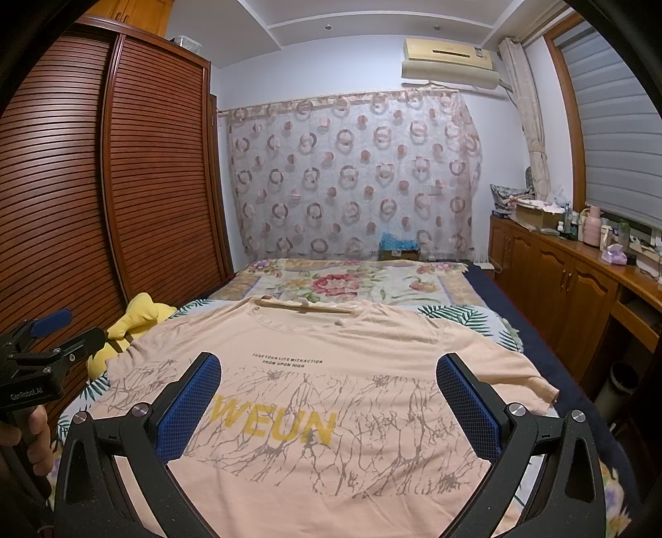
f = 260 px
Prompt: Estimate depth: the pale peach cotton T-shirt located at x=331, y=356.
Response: 0.35 m.

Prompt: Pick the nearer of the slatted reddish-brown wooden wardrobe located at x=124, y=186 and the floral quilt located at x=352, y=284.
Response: The slatted reddish-brown wooden wardrobe.

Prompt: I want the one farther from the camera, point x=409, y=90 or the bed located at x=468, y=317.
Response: Point x=409, y=90.

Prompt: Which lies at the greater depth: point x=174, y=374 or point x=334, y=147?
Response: Point x=334, y=147.

